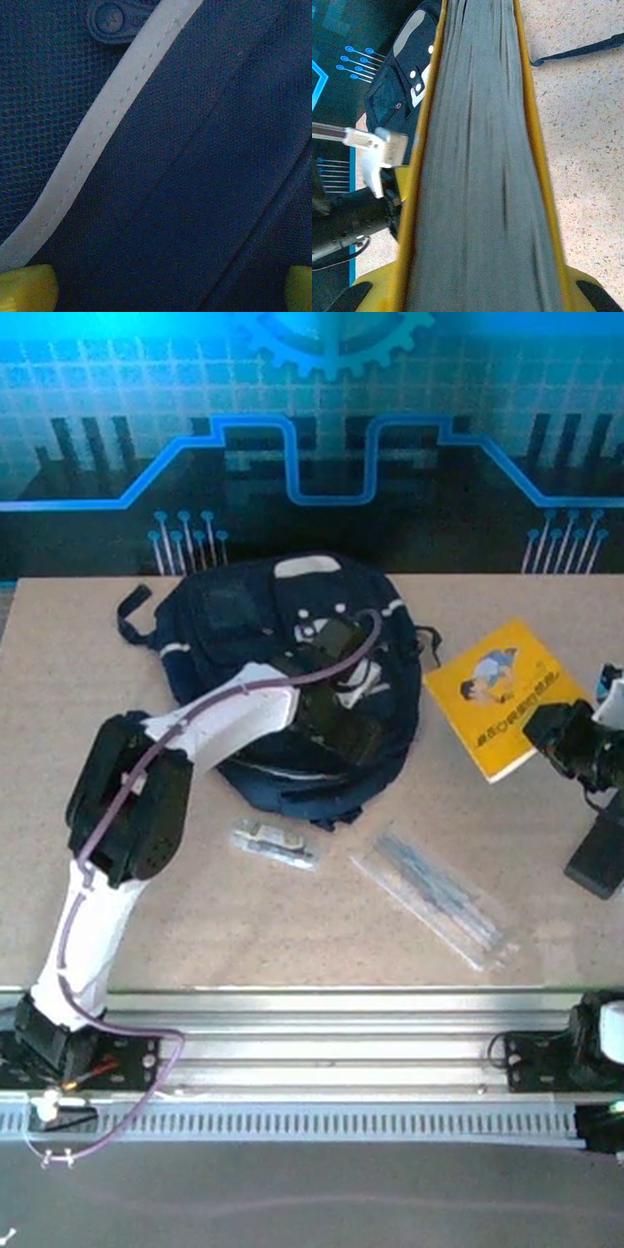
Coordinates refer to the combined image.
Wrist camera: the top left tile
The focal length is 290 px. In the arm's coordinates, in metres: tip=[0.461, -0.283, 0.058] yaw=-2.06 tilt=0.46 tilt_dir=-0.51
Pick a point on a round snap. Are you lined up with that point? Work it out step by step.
Round snap: at (108, 16)
Going straight down, the gripper lands at: (169, 280)
Offset right in the picture ≈ -0.019 m
Offset up in the picture ≈ 0.082 m
Picture right, in the arm's axes = (cos(yaw), sin(yaw)) = (cos(-2.06), sin(-2.06)) = (-0.470, -0.883)
Picture up, in the arm's axes = (-sin(yaw), cos(yaw)) = (0.883, -0.470)
Move = offset right * picture right + offset up * picture up = -0.019 * (-0.470, -0.883) + 0.082 * (0.883, -0.470) = (0.081, -0.022) m
Target = tip + move = (0.461, -0.283) + (0.081, -0.022) = (0.542, -0.305) m
Distance to move = sqrt(0.081^2 + (-0.022)^2) = 0.084 m
Lined up (within 0.02 m)? 0.084 >= 0.02, so no
